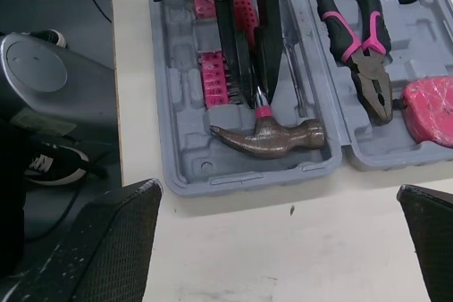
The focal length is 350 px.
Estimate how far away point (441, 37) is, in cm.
28.9
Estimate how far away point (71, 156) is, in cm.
86.6
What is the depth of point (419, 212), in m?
0.09
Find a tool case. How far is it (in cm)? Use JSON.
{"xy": [437, 41], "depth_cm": 28.9}
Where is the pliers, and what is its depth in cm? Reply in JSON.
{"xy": [364, 56], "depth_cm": 26.4}
